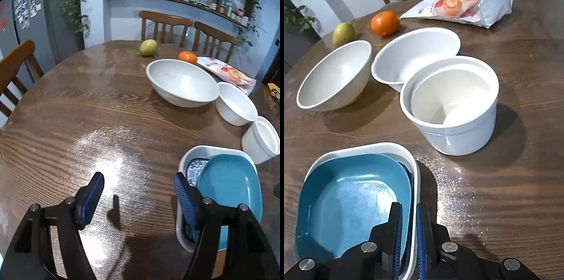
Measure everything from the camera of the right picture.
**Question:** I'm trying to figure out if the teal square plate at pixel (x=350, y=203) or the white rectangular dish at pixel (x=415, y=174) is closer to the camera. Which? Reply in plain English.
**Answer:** For the teal square plate at pixel (x=350, y=203) versus the white rectangular dish at pixel (x=415, y=174), closer to the camera is the white rectangular dish.

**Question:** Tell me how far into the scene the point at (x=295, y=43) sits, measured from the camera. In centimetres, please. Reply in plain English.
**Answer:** The point at (x=295, y=43) lies at roughly 107 centimetres from the camera.

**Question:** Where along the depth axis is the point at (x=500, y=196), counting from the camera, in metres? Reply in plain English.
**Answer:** The depth of the point at (x=500, y=196) is 0.17 metres.

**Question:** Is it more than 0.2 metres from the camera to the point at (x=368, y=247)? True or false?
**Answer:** False

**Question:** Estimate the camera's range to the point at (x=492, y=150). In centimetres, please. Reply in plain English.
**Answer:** The point at (x=492, y=150) sits 19 centimetres from the camera.

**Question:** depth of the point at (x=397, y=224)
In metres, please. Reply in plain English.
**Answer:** Along the camera's viewing axis, the point at (x=397, y=224) is 0.09 metres out.

